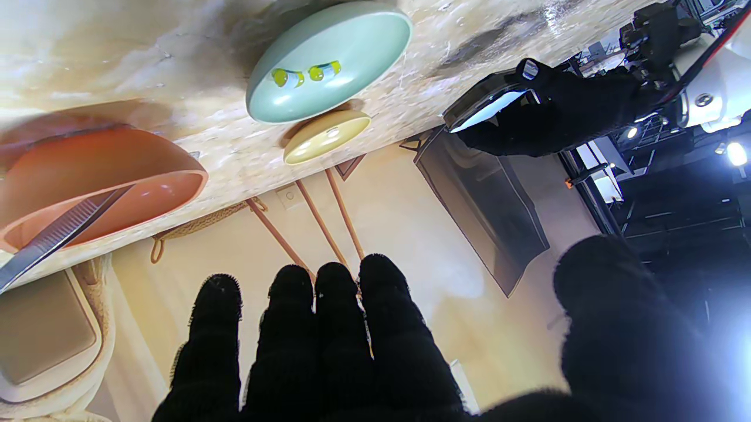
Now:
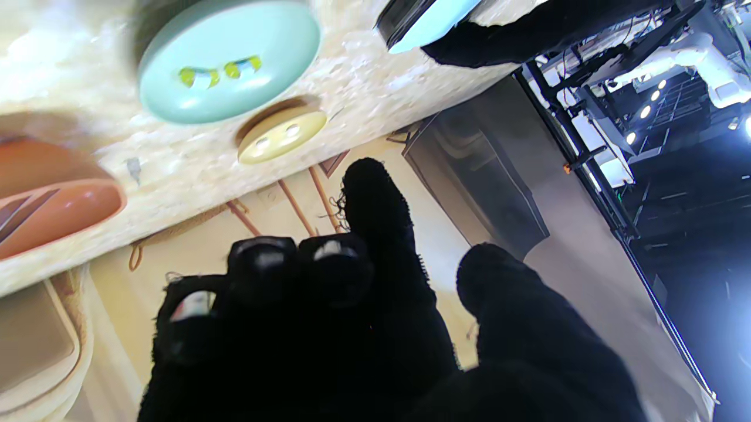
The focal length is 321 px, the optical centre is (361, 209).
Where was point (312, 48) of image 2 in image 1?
[393, 56]
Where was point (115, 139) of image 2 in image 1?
[191, 132]
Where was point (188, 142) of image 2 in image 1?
[245, 138]
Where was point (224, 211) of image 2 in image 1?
[243, 209]
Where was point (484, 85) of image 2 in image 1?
hidden
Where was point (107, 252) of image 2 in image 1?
[130, 244]
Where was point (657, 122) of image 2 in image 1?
[643, 143]
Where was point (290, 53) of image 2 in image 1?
[369, 61]
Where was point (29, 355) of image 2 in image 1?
[50, 344]
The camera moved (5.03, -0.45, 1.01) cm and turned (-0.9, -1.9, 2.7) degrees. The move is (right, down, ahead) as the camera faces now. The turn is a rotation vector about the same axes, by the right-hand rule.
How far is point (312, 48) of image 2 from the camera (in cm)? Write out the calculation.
Same point in image 1: (393, 56)
Lens distortion: small
Corrected for the turn = (393, 56) rotated by (0.9, 1.9, -2.7) degrees = (397, 48)
Disparity in x = 397 - 312 = 85 px
Pixels from centre = 397 - 361 = 36 px
Depth = (focal length * move right - pixels from centre * move ahead) / disparity = (321 * 5.03 - 36 * 1.01) / 85 = (1614.63 - 36.36) / 85 = 1578.27 / 85 = 18.6 cm
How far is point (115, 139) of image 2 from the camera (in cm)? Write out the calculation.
Same point in image 1: (191, 132)
Lens distortion: small
Corrected for the turn = (191, 132) rotated by (0.9, 1.9, -2.7) degrees = (200, 136)
Disparity in x = 200 - 115 = 85 px
Pixels from centre = 200 - 361 = -161 px
Depth = (focal length * move right - pixels from centre * move ahead) / disparity = (321 * 5.03 - (-161) * 1.01) / 85 = (1614.63 - (-162.61)) / 85 = 1777.24 / 85 = 20.9 cm
